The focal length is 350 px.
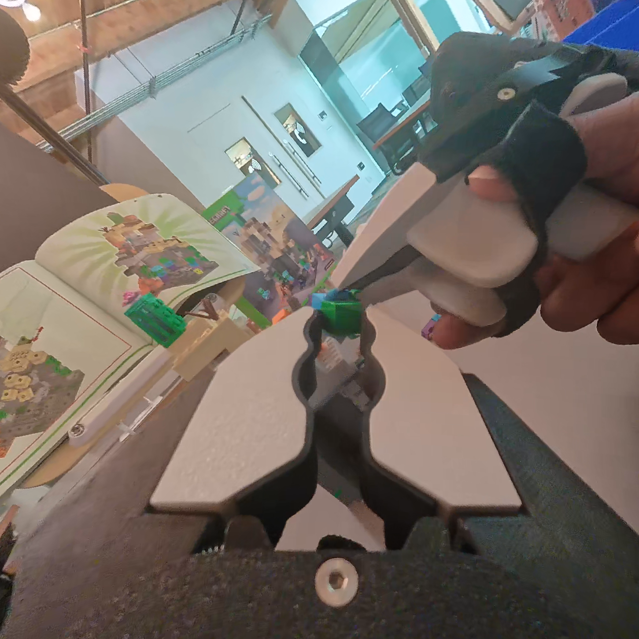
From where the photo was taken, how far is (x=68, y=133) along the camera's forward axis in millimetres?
4066

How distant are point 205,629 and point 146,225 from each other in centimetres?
49.0

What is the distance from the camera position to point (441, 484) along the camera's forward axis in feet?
0.208

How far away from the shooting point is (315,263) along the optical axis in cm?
64.8

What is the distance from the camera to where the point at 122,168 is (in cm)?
491.4

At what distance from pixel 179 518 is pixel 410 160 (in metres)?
3.637

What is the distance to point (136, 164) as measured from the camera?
4.782 metres

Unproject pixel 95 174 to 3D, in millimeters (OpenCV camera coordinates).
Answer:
(-844, -546, 1452)

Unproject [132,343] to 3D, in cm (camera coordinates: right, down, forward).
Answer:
(-20.4, 2.8, 40.6)

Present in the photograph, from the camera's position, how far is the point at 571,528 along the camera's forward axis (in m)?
0.055

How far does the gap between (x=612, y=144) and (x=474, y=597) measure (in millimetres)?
146

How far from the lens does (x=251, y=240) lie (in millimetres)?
597

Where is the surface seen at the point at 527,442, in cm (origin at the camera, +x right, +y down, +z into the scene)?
(4.4, 2.6, 7.1)

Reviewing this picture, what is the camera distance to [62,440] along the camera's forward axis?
0.367 meters

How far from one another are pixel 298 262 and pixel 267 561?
0.597 m

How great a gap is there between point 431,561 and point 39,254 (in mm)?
520

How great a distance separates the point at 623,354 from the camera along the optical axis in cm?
19.8

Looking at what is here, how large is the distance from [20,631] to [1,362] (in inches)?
16.99
